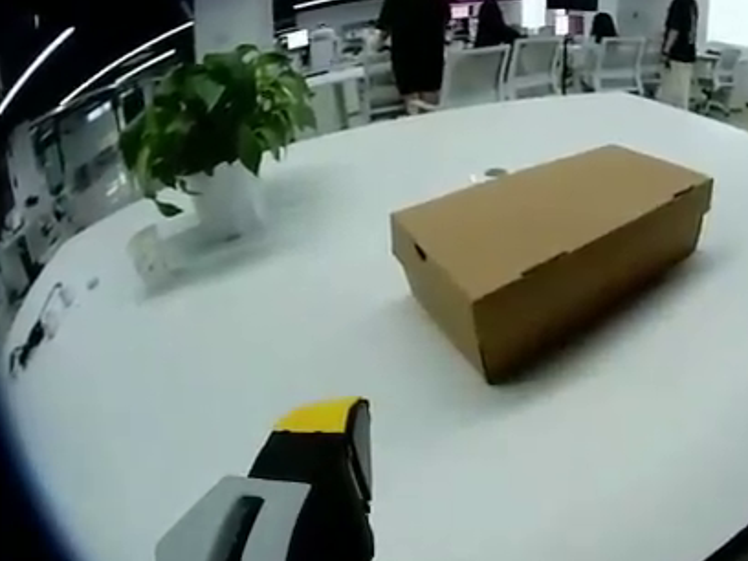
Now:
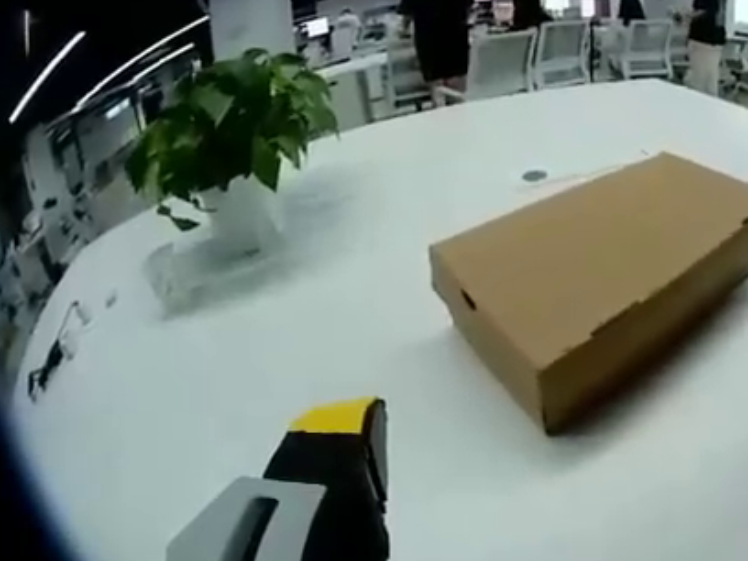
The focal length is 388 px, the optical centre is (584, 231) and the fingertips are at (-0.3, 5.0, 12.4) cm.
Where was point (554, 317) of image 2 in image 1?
[492, 262]
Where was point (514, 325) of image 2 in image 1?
[456, 268]
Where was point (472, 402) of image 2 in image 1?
[422, 356]
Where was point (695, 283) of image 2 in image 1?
[632, 246]
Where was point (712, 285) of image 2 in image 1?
[649, 252]
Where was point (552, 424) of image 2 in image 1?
[493, 370]
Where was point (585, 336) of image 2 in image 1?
[517, 275]
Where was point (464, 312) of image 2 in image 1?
[416, 266]
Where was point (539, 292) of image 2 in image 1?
[482, 244]
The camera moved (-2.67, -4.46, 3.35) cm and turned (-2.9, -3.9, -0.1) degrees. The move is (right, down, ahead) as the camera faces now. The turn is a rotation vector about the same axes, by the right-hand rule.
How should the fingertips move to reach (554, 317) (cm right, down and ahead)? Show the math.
In image 1: (492, 262)
Lens distortion: small
Without the rotation = (492, 262) rotated by (2.9, 3.9, 0.1) degrees = (520, 242)
Shift in y = 242 - 317 = -75 px
Pixels from centre = 242 - 231 = 11 px
Depth = (focal length · move down - pixels from centre · move ahead) / shift = (388 · (-4.46) - 11 · 3.35) / (-75) = (-1730.48 - 36.85) / (-75) = -1767.33 / (-75) = 23.6 cm
Right of the camera = (x - centre x) · depth / focal length = (554 - 584) · 23.6 / 388 = -1.8 cm
Down from the camera = (y - centre y) · depth / focal length = (317 - 231) · 23.6 / 388 = 5.2 cm
Offset = (right, down, depth) - fingertips = (-1.8, 5.2, 23.6) - (-0.3, 5.0, 12.4) = (-1.5, 0.2, 11.2) cm
Between the fingers? no
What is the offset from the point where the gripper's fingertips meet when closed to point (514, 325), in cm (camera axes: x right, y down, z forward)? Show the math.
In image 1: (456, 268)
Lens distortion: small
Without the rotation = (456, 268) rotated by (2.9, 3.9, 0.1) degrees = (485, 248)
Shift in y = 248 - 325 = -77 px
Pixels from centre = 248 - 231 = 17 px
Depth = (focal length · move down - pixels from centre · move ahead) / shift = (388 · (-4.46) - 17 · 3.35) / (-77) = (-1730.48 - 56.95) / (-77) = -1787.43 / (-77) = 23.2 cm
Right of the camera ≈ -4.3 cm
Down from the camera ≈ 5.8 cm
Offset = (right, down, depth) - fingertips = (-4.3, 5.8, 23.2) - (-0.3, 5.0, 12.4) = (-4.0, 0.8, 10.8) cm
Between the fingers? no
